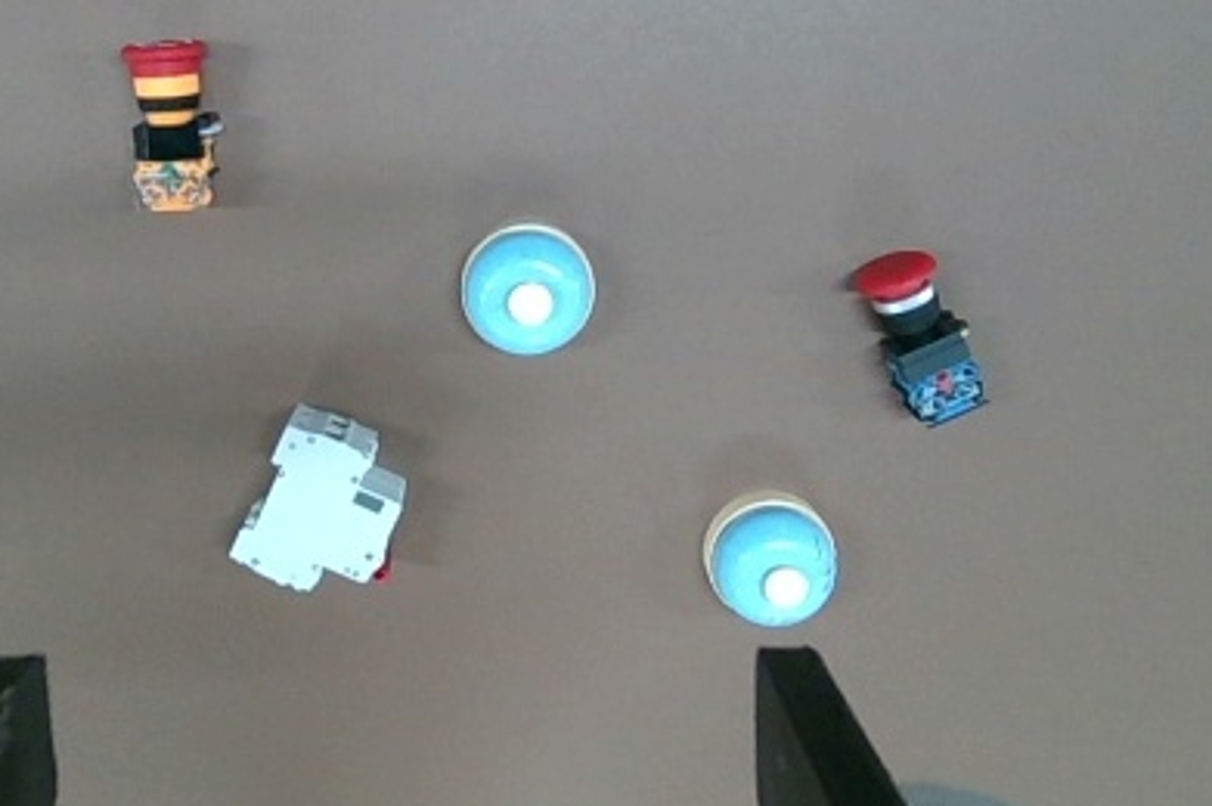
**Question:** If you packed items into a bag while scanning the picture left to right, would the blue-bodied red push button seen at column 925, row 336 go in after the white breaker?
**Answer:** yes

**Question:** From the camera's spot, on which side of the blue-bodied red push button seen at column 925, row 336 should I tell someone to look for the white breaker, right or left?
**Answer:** left

